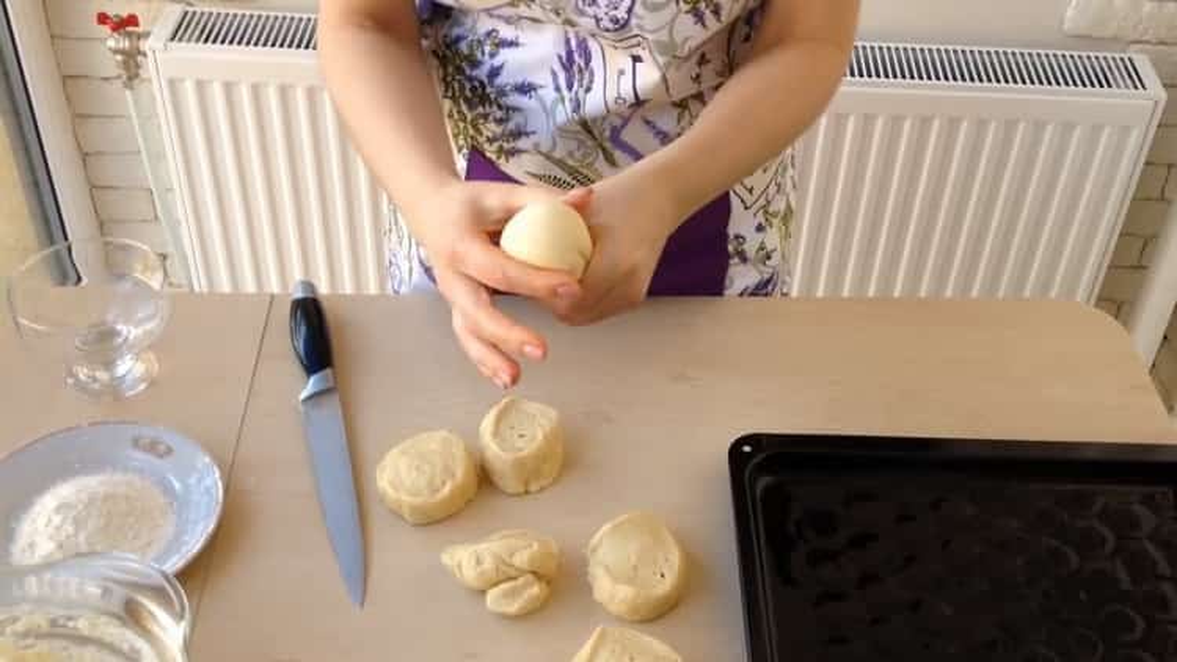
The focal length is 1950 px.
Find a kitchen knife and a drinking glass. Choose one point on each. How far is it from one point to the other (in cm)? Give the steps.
Kitchen knife: at (328, 438), depth ≈ 148.0 cm
Drinking glass: at (93, 312), depth ≈ 157.9 cm
Offset in the image plane ≈ 22.5 cm
Depth offset = 157.9 − 148.0 = 9.9 cm
Distance = √(offset in the image plane² + depth offset²) = √(22.5² + 9.9²) = 24.6 cm
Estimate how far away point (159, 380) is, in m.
1.54
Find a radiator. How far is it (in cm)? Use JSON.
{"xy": [863, 165], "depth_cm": 238.4}
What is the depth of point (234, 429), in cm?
149.4
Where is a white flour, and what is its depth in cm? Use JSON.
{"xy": [94, 520], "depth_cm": 141.6}
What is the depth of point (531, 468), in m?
1.44
